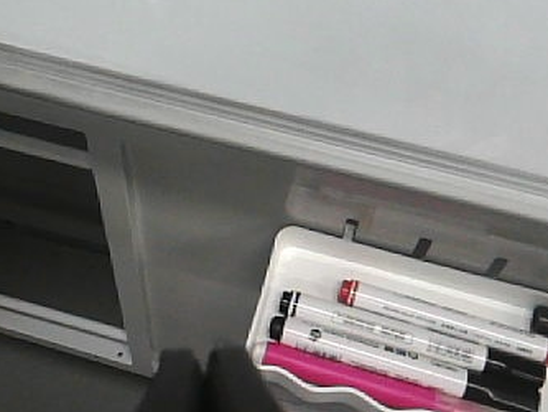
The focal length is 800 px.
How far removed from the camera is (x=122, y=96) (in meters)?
0.34

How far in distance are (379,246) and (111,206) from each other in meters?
0.16

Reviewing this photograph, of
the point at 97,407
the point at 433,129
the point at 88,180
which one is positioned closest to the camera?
the point at 433,129

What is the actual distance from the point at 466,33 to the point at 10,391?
3.093 ft

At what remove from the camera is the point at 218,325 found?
59.3cm

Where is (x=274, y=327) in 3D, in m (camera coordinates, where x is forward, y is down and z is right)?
(0.437, 0.065, 0.000)

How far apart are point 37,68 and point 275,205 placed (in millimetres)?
158

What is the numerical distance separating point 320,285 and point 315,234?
29mm

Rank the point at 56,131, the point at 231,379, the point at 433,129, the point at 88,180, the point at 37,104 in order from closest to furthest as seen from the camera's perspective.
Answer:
the point at 231,379 → the point at 433,129 → the point at 37,104 → the point at 56,131 → the point at 88,180

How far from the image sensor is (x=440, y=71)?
1.017 ft

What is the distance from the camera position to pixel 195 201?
45.8cm

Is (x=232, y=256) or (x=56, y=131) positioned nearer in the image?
(x=56, y=131)

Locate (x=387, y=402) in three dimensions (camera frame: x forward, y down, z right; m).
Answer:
(0.429, 0.102, 0.058)

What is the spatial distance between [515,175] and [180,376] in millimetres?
248

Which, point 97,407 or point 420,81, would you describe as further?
point 97,407

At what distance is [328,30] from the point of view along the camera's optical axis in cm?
31.0

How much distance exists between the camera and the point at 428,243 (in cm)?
43.9

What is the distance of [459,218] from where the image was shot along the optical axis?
13.71 inches

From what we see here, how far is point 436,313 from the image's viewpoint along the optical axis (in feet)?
1.47

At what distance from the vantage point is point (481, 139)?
0.32 m

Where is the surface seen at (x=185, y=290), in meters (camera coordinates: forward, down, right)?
(0.560, 0.059, -0.062)

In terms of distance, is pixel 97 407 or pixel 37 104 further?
pixel 97 407
